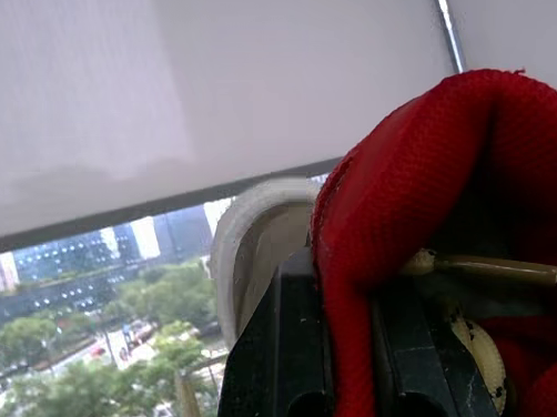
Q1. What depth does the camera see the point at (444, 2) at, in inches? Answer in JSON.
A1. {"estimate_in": 45.7}

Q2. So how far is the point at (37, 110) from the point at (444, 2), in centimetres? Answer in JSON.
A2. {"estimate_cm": 103.2}

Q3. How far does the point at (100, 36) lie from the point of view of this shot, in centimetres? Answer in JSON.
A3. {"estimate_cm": 84.7}

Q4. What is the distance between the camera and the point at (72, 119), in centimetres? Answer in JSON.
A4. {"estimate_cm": 81.8}

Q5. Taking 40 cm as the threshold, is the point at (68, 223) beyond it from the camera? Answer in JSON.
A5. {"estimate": true}

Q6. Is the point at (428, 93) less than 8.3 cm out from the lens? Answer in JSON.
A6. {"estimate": true}

